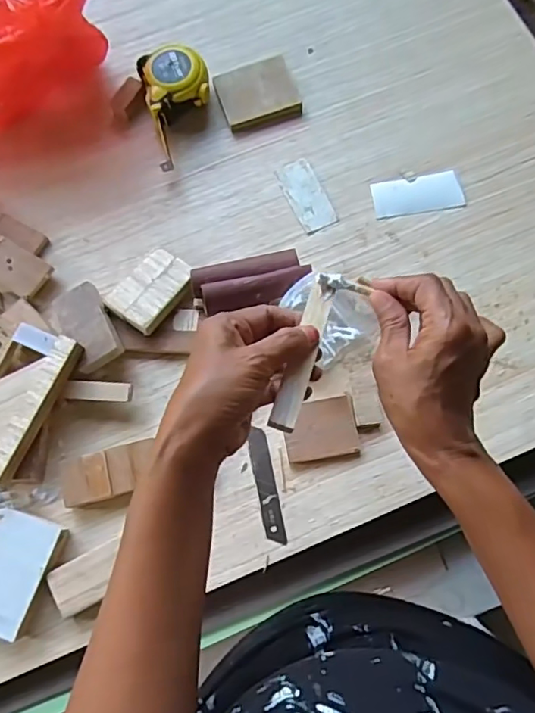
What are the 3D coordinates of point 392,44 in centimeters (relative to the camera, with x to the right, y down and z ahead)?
(13.7, -34.3, 60.4)

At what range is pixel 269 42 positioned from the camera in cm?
61.7

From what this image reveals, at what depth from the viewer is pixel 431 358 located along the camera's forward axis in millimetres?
317

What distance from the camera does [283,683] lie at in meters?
0.286

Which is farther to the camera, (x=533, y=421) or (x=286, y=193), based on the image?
(x=286, y=193)

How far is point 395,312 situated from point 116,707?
0.876ft

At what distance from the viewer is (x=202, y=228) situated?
1.831ft

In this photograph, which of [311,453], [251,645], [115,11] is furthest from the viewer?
[115,11]

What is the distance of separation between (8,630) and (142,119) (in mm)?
505

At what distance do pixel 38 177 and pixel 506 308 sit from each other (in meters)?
0.496

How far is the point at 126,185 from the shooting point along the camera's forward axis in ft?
1.907

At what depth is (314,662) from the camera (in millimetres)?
294

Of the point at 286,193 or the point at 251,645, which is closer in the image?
the point at 251,645

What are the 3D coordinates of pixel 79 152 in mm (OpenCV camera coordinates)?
(-204, -221, 596)

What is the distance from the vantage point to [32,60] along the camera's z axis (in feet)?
1.747

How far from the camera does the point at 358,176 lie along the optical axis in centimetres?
56.4

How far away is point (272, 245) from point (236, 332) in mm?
231

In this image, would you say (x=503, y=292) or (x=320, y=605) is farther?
(x=503, y=292)

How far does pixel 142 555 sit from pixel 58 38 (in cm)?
49.1

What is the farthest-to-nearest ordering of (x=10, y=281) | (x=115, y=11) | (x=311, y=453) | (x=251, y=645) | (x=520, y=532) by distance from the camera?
(x=115, y=11) → (x=10, y=281) → (x=311, y=453) → (x=251, y=645) → (x=520, y=532)

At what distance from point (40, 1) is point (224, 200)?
0.235 meters

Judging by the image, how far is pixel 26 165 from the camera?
1.948 ft

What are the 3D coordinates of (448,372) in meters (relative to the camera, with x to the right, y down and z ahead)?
(0.105, 0.009, 0.317)
